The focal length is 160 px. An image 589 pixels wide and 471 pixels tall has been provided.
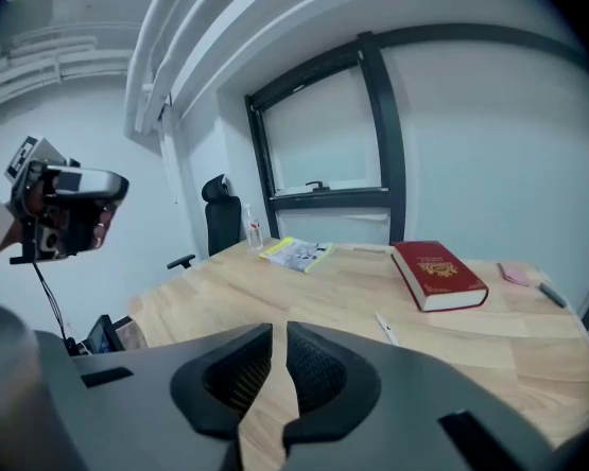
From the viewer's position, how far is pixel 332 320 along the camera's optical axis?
0.31m

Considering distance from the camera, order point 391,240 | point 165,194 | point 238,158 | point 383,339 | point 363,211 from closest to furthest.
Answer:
point 383,339
point 391,240
point 363,211
point 238,158
point 165,194

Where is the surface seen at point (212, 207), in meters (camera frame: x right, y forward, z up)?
(-0.642, 1.162, 0.230)

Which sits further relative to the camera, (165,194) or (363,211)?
(165,194)

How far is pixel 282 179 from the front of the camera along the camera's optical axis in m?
1.22

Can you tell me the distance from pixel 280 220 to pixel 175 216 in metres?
1.11

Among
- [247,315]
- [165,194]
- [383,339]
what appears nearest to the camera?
[383,339]

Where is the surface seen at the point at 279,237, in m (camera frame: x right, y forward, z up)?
(-0.133, 1.425, -0.014)

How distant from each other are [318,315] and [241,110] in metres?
1.40

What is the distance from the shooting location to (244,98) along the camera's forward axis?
100.5 centimetres

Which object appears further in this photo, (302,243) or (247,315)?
(302,243)

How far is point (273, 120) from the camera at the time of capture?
1.05 metres

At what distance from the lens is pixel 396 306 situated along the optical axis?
313mm

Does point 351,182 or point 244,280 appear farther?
point 351,182

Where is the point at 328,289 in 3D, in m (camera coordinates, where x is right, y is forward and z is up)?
(0.093, 0.416, -0.144)

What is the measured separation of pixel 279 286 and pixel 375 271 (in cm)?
29.3

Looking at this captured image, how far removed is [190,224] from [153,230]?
413mm

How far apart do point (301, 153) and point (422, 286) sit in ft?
3.39

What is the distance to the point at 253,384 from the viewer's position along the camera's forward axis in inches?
2.90

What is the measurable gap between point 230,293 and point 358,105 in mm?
1095

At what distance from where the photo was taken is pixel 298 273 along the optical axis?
512 mm

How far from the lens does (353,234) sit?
40.62 inches

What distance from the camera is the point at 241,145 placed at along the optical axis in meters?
1.06
